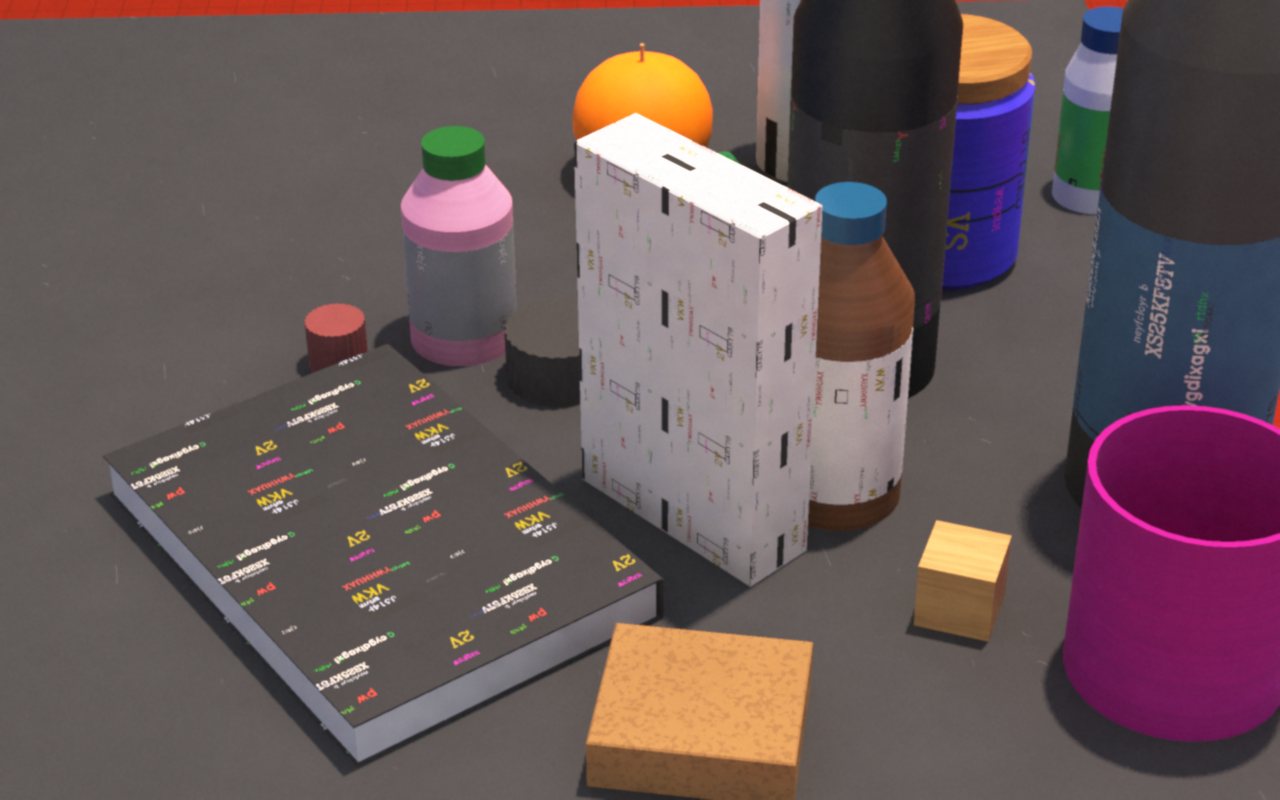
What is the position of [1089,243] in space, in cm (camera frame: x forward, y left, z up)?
(124.2, -24.0, 8.3)

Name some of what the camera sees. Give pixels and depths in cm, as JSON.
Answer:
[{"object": "box", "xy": [700, 714], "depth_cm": 91.1}]

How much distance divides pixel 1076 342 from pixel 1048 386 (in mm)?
43

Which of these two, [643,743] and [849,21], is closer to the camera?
[643,743]

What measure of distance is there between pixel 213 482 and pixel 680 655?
238 mm

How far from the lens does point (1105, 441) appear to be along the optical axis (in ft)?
3.06

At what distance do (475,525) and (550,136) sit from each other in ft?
1.28

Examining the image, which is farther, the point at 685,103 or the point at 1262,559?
the point at 685,103

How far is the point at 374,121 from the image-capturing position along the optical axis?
4.450 feet

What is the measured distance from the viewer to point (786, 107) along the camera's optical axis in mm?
1262

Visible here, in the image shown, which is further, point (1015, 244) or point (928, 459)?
point (1015, 244)

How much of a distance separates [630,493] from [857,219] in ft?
0.56

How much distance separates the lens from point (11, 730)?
3.087 feet

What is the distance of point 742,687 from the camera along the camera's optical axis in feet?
3.03

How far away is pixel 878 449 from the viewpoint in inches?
40.24

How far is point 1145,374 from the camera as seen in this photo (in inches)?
39.00

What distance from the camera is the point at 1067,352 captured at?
45.58 inches

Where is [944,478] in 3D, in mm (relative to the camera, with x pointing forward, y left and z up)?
(1074, -140, -36)
